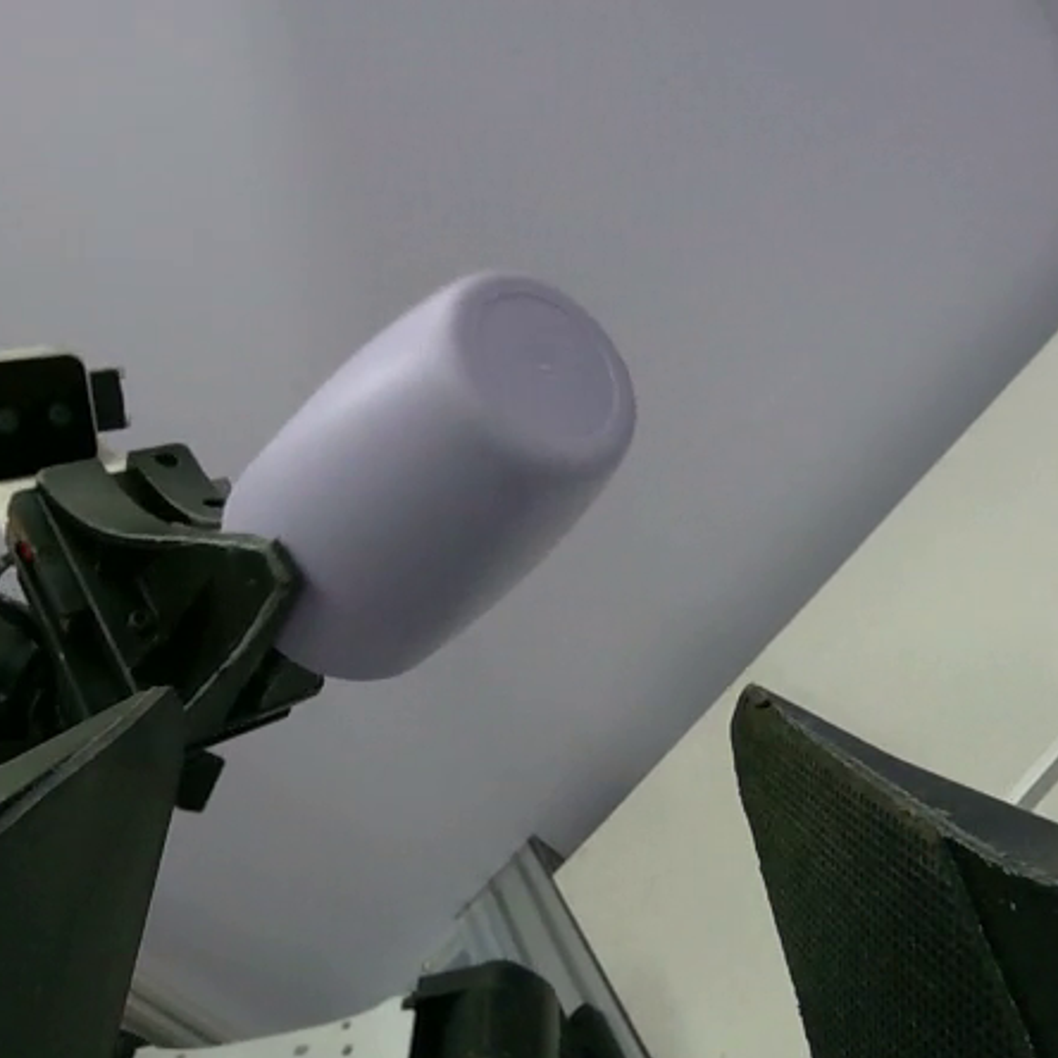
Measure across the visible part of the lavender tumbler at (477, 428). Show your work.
True size ≈ 9.5 cm
Edge pixels: (302, 593), (594, 319)
Size in the image = √((594 − 302)² + (593 − 319)²) = 400 px
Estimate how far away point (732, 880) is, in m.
0.598
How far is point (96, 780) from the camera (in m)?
0.114
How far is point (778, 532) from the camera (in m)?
0.760
